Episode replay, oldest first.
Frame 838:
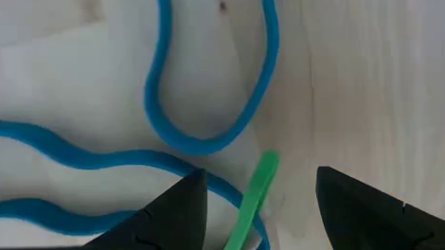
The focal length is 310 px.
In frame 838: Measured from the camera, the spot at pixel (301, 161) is 13.5 cm away.
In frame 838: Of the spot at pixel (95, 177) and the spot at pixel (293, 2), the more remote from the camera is the spot at pixel (95, 177).
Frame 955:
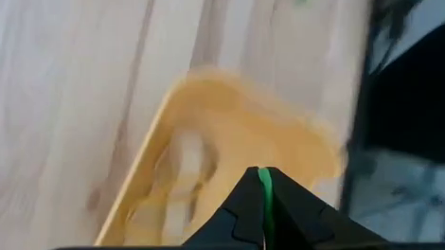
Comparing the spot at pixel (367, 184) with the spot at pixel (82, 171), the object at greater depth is the spot at pixel (367, 184).
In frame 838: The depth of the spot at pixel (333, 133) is 13.1 cm.
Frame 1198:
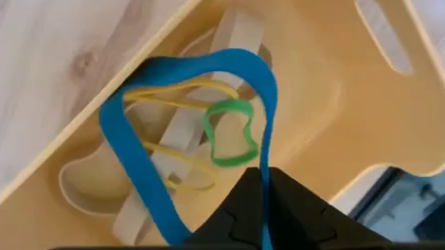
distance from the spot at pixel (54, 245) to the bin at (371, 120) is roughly 19.5 cm
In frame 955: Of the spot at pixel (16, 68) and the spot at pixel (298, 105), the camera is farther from the spot at pixel (298, 105).
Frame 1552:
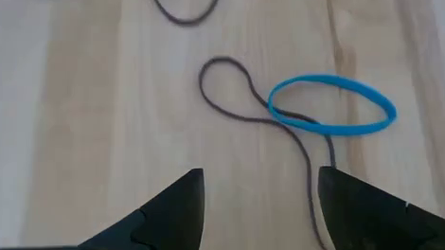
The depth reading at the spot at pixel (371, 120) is 18.3 cm.
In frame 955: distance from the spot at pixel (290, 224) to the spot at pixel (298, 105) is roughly 25.6 cm
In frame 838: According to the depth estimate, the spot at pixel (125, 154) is 13.5 cm from the camera.
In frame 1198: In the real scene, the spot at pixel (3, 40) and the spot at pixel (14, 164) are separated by 7.3 cm, point to point.
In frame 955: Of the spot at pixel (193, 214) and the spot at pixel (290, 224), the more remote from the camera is the spot at pixel (193, 214).
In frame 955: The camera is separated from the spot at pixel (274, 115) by 24.0 cm.
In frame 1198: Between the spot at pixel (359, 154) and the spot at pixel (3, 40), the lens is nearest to the spot at pixel (3, 40).
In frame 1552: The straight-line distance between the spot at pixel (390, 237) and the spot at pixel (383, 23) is 17.7 cm.
